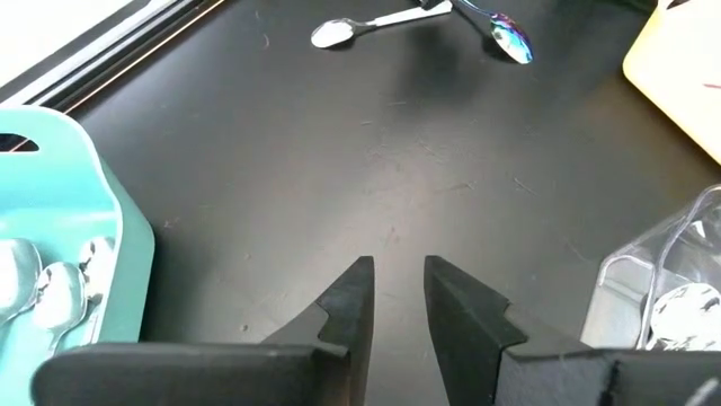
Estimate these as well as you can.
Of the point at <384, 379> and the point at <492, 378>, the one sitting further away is the point at <384, 379>.
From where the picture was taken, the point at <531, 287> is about 30 cm away.
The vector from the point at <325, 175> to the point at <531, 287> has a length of 20 cm.
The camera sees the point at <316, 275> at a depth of 30 cm.
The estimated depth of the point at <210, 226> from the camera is 32 cm.
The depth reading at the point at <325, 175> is 34 cm.
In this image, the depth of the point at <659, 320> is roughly 29 cm.
